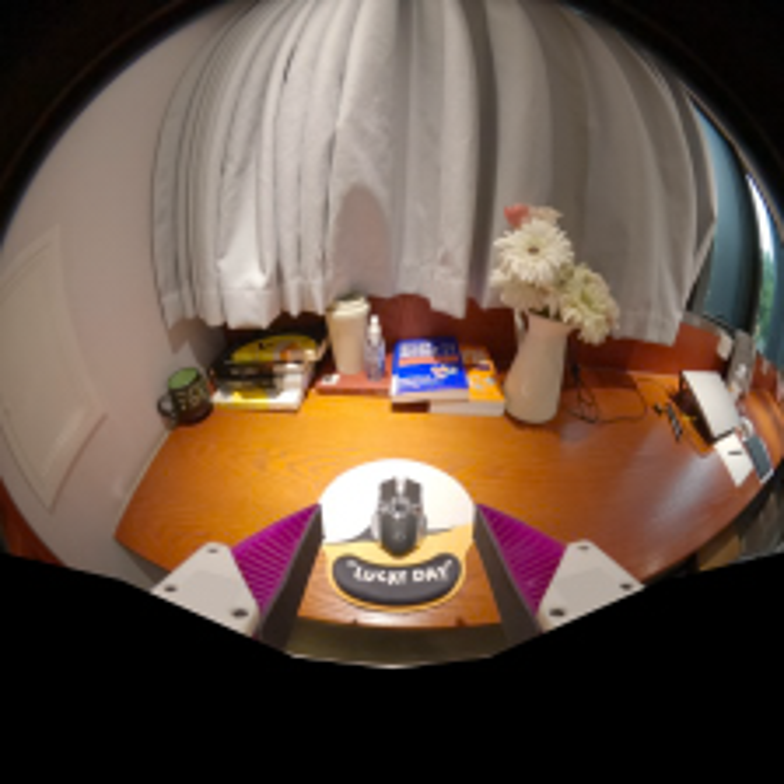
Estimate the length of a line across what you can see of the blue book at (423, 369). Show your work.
True size ≈ 14.4 cm
Endpoints: (393, 369), (463, 369)
Apparent size = 463 - 393 = 70 px
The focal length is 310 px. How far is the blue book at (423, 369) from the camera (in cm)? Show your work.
Depth = focal length × true size / apparent size = 310 × 14.4 / 70 = 63.8 cm
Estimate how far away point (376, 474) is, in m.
0.474
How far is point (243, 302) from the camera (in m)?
0.461
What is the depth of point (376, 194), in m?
0.445
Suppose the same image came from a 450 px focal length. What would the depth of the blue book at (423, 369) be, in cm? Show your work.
Depth = focal length × true size / apparent size = 450 × 14.4 / 70 = 92.6 cm
